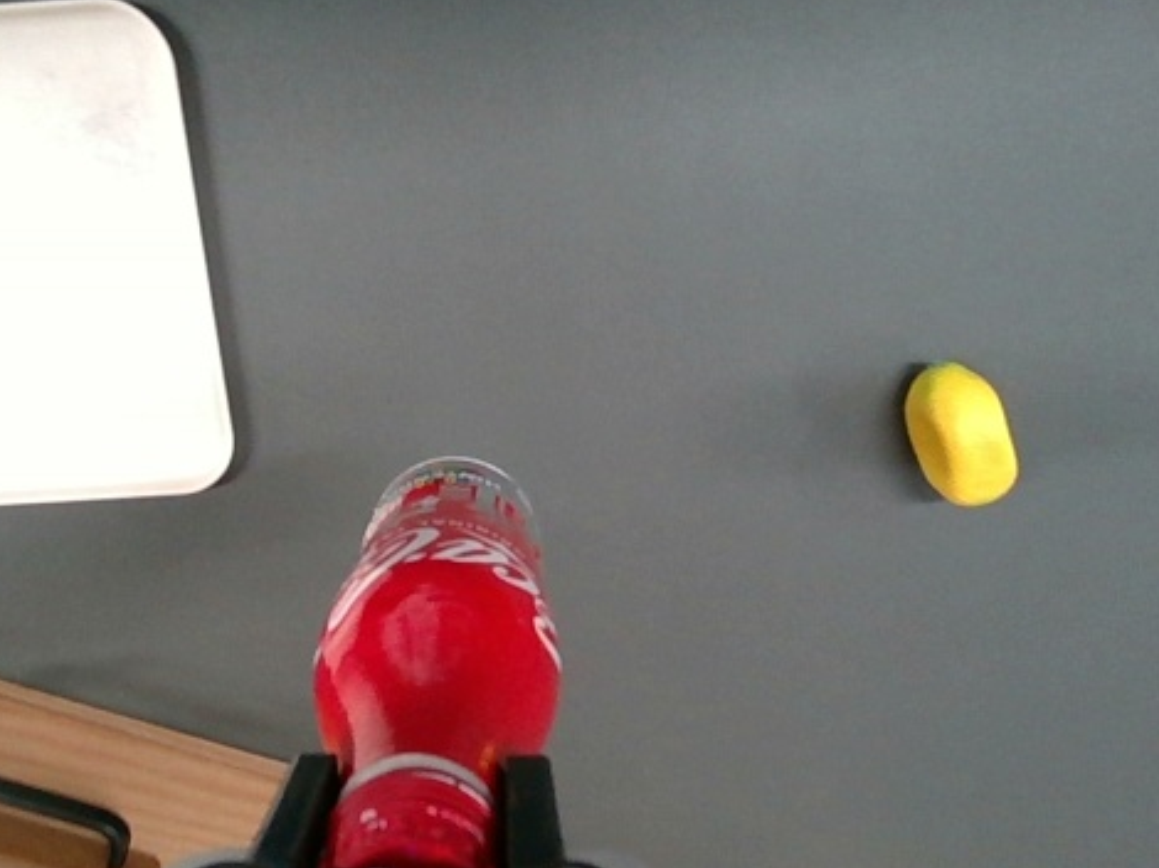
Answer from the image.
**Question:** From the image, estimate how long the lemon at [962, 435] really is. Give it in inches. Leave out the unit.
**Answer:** 3.1

